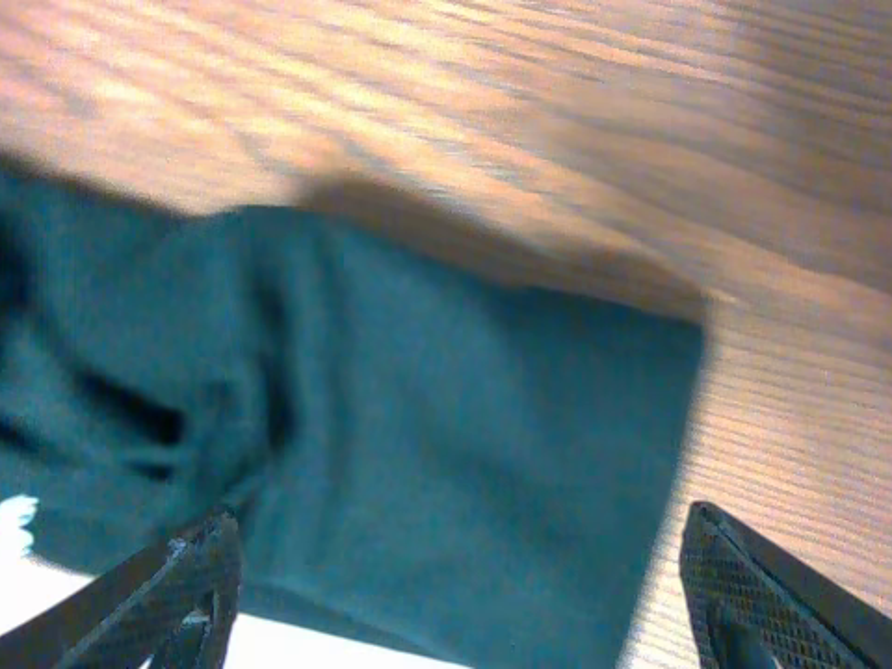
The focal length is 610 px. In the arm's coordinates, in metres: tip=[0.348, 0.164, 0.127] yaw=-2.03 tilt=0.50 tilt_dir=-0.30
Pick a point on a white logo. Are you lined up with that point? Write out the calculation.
White logo: at (10, 539)
Where the gripper would land: (488, 450)
Error right in the image ~ -0.198 m
Error up in the image ~ -0.041 m
Image right, in the arm's axes = (cos(yaw), sin(yaw)) = (cos(-2.03), sin(-2.03)) = (-0.443, -0.896)
Image up, in the arm's axes = (-sin(yaw), cos(yaw)) = (0.896, -0.443)
Move = error right * image right + error up * image up = -0.198 * (-0.443, -0.896) + (-0.041) * (0.896, -0.443) = (0.051, 0.196) m
New position = tip + move = (0.348, 0.164) + (0.051, 0.196) = (0.399, 0.360) m
Length of the move = sqrt(0.051**2 + 0.196**2) = 0.203 m
Lined up (within 0.02 m)? 0.203 >= 0.02, so no
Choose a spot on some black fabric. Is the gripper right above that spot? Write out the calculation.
Black fabric: at (142, 365)
Where the gripper would land: (488, 450)
Error right in the image ~ -0.137 m
Error up in the image ~ 0.031 m
Image right, in the arm's axes = (cos(yaw), sin(yaw)) = (cos(-2.03), sin(-2.03)) = (-0.443, -0.896)
Image up, in the arm's axes = (-sin(yaw), cos(yaw)) = (0.896, -0.443)
Move = error right * image right + error up * image up = -0.137 * (-0.443, -0.896) + 0.031 * (0.896, -0.443) = (0.088, 0.109) m
New position = tip + move = (0.348, 0.164) + (0.088, 0.109) = (0.436, 0.273) m
Length of the move = sqrt(0.088**2 + 0.109**2) = 0.140 m
Lined up (within 0.02 m)? 0.140 >= 0.02, so no
